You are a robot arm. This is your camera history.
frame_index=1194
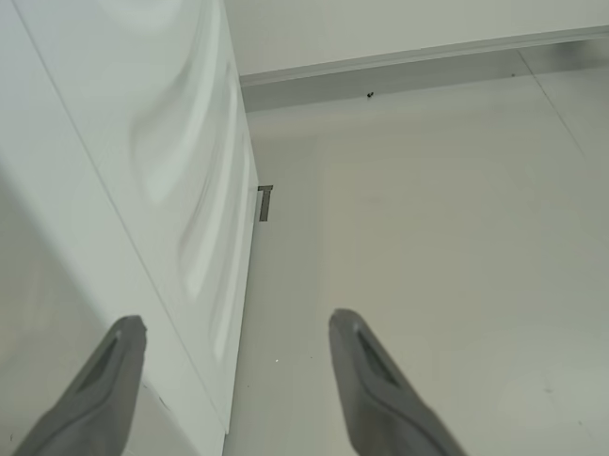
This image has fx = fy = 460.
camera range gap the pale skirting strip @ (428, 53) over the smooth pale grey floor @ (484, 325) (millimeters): 239
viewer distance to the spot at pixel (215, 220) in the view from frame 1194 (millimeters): 410
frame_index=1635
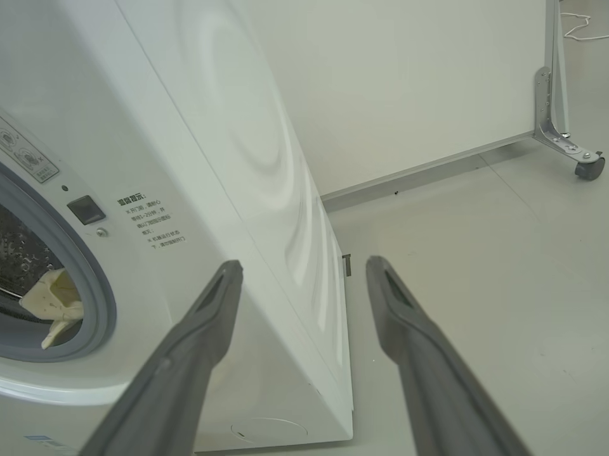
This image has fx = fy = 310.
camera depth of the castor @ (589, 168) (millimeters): 650
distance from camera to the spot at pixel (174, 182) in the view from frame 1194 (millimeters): 310
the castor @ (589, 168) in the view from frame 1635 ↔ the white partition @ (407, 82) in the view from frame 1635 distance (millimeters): 434
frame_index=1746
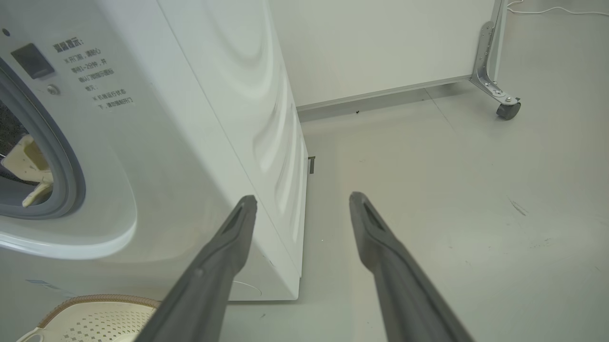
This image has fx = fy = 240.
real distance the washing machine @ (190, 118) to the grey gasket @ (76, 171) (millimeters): 169
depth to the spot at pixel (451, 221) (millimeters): 468
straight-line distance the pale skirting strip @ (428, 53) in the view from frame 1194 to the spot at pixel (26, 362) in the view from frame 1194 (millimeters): 674
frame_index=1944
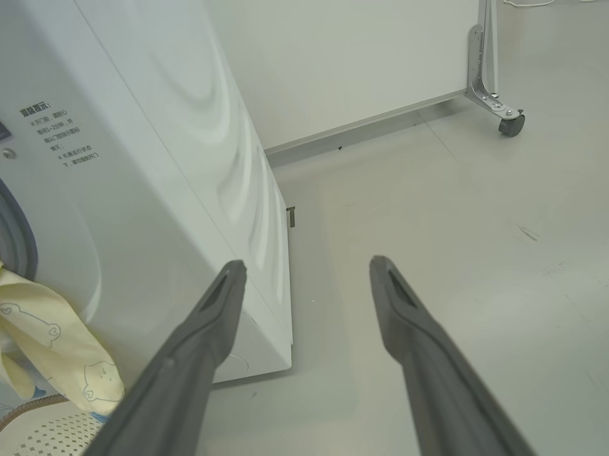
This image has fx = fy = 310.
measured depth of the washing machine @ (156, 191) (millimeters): 248
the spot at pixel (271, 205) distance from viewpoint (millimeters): 608
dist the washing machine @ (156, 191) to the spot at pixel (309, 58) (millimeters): 594
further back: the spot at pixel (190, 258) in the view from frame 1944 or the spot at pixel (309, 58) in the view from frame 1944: spot at pixel (309, 58) in the view from frame 1944
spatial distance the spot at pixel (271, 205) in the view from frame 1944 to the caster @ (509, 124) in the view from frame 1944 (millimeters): 598
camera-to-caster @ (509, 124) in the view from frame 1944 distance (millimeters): 721
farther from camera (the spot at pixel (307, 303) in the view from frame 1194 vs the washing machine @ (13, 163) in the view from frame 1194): spot at pixel (307, 303) in the view from frame 1194
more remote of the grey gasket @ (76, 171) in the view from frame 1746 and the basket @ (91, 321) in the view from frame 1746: basket
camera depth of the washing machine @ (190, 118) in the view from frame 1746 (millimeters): 185
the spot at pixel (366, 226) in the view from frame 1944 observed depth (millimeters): 669
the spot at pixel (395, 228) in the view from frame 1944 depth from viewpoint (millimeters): 643
